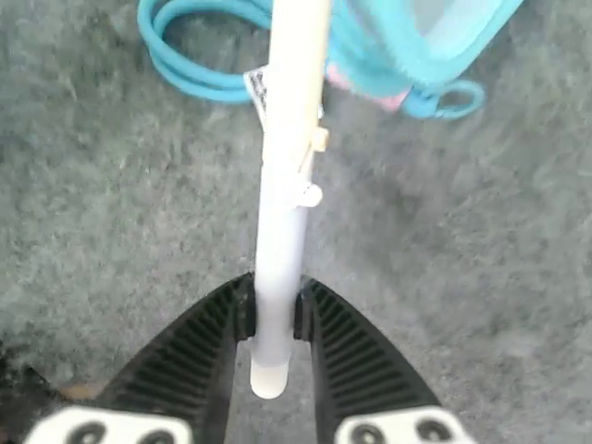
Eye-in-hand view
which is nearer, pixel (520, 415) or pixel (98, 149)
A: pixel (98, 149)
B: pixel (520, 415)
A
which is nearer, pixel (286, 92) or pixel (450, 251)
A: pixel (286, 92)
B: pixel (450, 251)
A
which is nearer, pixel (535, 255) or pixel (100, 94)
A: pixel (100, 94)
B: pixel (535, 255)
A
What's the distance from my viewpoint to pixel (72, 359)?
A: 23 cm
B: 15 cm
A
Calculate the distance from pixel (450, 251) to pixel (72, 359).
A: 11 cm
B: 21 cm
B
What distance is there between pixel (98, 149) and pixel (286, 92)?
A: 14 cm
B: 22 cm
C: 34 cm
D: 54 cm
A
